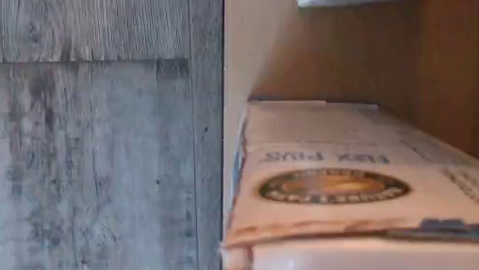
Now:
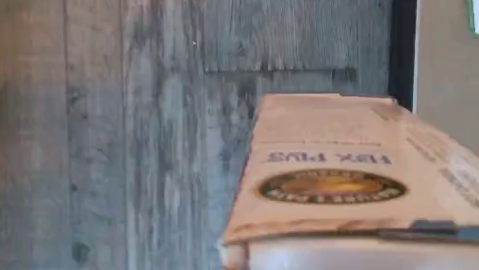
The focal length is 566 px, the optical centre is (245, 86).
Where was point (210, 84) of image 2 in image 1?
out of view
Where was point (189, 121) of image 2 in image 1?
out of view
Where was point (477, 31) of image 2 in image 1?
[299, 3]
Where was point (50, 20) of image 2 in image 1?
out of view
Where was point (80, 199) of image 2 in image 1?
out of view
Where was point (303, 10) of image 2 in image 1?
out of view
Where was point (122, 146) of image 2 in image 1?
out of view
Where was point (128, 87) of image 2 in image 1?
out of view
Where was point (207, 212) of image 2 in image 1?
out of view
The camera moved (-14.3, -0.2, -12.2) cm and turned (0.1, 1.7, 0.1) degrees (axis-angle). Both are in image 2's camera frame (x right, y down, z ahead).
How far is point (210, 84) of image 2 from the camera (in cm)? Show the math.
Same point in image 1: out of view, so can't triangulate
Estimated depth ≈ 48.6 cm
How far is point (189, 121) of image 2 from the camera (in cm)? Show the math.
Same point in image 1: out of view, so can't triangulate
Estimated depth ≈ 48.8 cm
